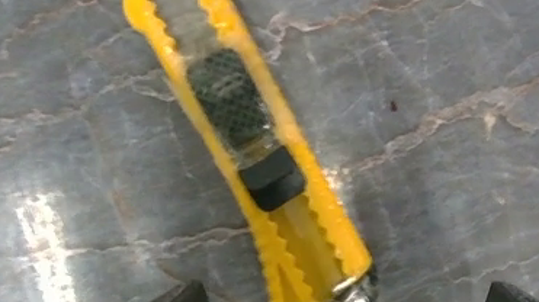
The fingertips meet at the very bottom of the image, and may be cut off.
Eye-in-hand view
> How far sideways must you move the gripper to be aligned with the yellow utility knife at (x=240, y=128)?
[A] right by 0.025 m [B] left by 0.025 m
[B]
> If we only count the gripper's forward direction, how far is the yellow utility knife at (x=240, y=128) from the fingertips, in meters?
0.026 m.
